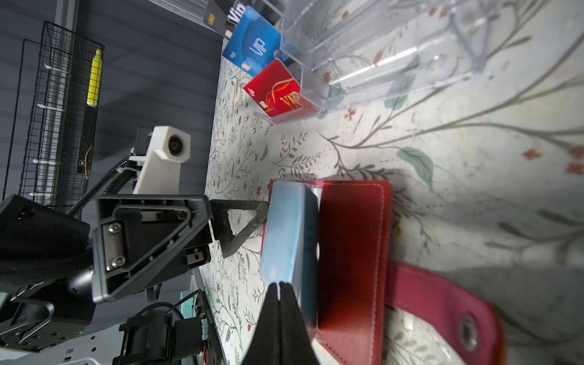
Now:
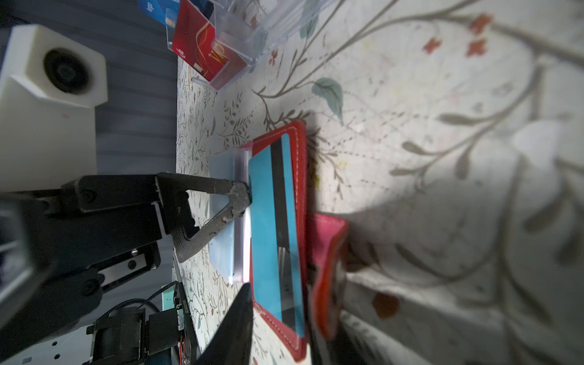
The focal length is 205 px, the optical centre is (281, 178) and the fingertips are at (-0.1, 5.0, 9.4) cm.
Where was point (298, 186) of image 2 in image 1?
[382, 236]
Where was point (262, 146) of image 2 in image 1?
[337, 190]
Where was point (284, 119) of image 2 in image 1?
[361, 170]
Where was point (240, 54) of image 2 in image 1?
[314, 104]
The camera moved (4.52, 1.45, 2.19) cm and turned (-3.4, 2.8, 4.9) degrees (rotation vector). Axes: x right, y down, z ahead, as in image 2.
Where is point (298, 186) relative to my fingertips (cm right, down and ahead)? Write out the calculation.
Match in image 1: (382, 236)
Lens distortion: small
Corrected for the turn = (382, 236) rotated by (3.4, -2.8, -4.9) degrees = (372, 214)
Disparity in x = 372 − 298 = 74 px
Pixels from centre = 372 − 281 = 91 px
Depth = (focal length × move right − pixels from centre × move ahead) ÷ disparity = (205 × 4.52 − 91 × 2.19) ÷ 74 = (926.6 − 199.29) ÷ 74 = 727.31 ÷ 74 = 9.8 cm
Right of the camera = (x − centre x) × depth ÷ focal length = (298 − 281) × 9.8 ÷ 205 = 0.8 cm
Down from the camera = (y − centre y) × depth ÷ focal length = (186 − 178) × 9.8 ÷ 205 = 0.4 cm
From the fingertips = (right, down, depth) − fingertips = (0.8, 0.4, 9.8) − (-0.1, 5.0, 9.4) = (0.9, -4.6, 0.4) cm
Between the fingers? no
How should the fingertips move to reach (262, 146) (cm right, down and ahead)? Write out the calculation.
Match in image 1: (337, 190)
Lens distortion: small
Corrected for the turn = (337, 190) rotated by (3.4, -2.8, -4.9) degrees = (327, 173)
Disparity in x = 327 − 262 = 65 px
Pixels from centre = 327 − 281 = 46 px
Depth = (focal length × move right − pixels from centre × move ahead) ÷ disparity = (205 × 4.52 − 46 × 2.19) ÷ 65 = (926.6 − 100.74) ÷ 65 = 825.86 ÷ 65 = 12.7 cm
Right of the camera ≈ -1.2 cm
Down from the camera ≈ -1.8 cm
From the fingertips = (right, down, depth) − fingertips = (-1.2, -1.8, 12.7) − (-0.1, 5.0, 9.4) = (-1.1, -6.8, 3.3) cm
Between the fingers? no
